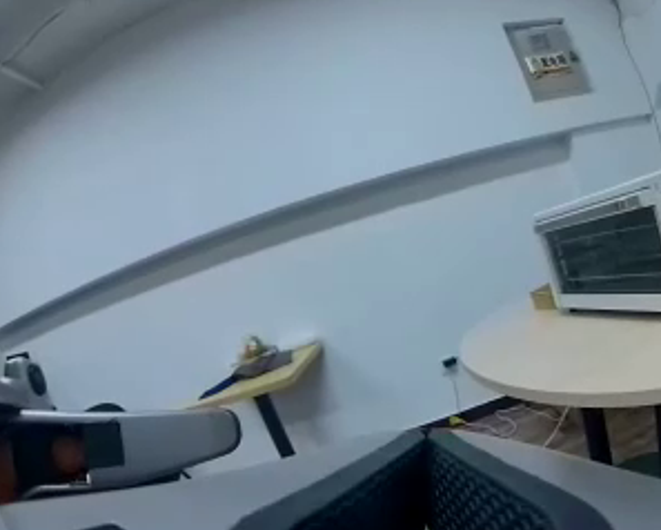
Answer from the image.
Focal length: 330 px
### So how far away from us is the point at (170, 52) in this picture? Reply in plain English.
In this image, the depth of the point at (170, 52) is roughly 1785 mm.

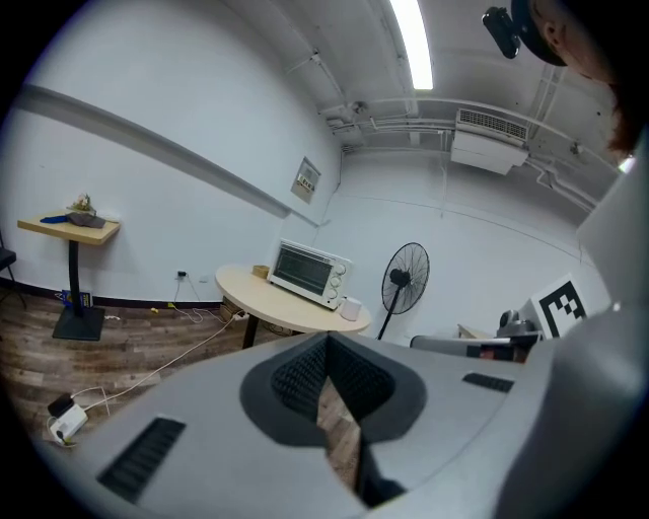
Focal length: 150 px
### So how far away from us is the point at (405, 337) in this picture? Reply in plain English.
In this image, the depth of the point at (405, 337) is roughly 1628 mm.

